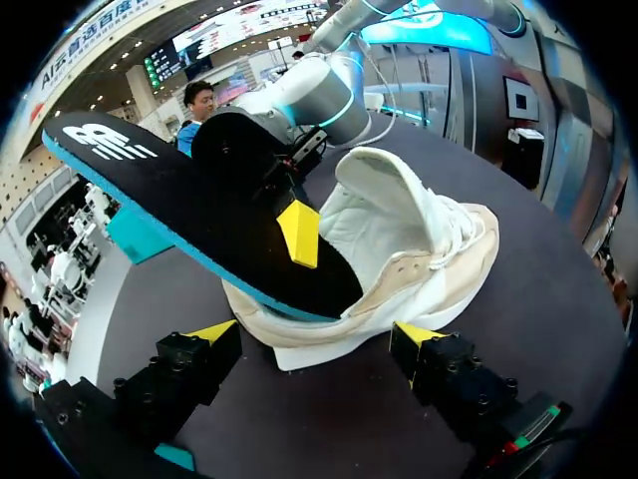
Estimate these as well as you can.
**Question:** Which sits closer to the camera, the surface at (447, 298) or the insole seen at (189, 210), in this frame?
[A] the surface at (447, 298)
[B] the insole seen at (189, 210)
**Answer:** B

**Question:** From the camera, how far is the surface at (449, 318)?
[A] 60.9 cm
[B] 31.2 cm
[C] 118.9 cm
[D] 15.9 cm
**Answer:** D

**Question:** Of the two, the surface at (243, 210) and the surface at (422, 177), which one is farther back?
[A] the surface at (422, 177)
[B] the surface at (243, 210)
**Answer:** A

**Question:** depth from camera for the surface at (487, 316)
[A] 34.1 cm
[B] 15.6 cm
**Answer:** B

